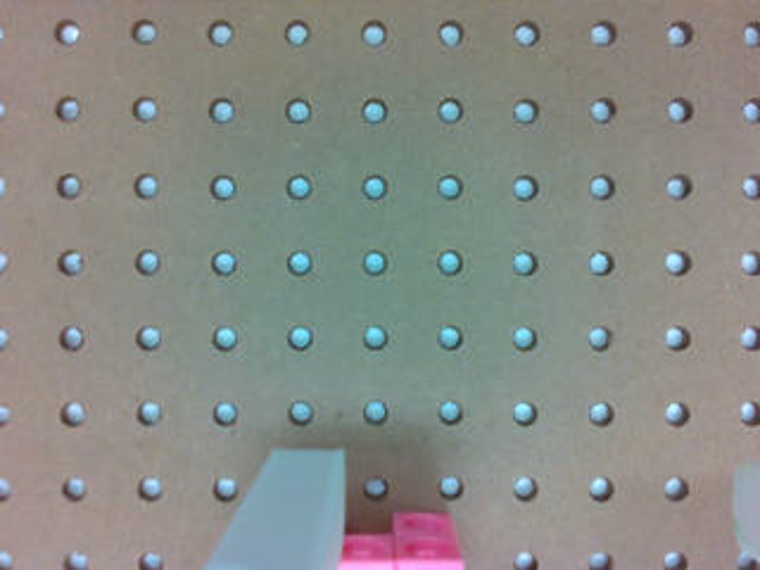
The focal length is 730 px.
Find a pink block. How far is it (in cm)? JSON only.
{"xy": [426, 542], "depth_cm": 22.0}
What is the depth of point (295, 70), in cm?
24.2
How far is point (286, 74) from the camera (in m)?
0.242
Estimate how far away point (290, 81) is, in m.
0.242
